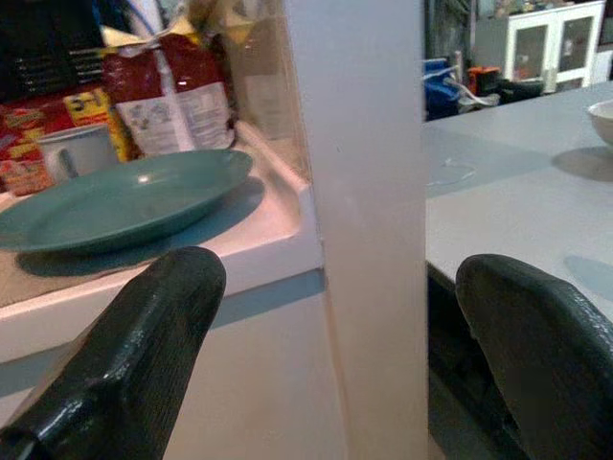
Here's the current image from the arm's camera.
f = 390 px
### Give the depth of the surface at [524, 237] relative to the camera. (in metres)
About 0.388 m

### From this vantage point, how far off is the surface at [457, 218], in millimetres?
About 440 mm

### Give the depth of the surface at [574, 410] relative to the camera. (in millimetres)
About 62 mm

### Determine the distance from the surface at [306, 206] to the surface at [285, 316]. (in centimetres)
About 9.6 cm

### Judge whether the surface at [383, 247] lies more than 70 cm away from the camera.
No

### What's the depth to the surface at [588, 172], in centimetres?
About 50.7 cm

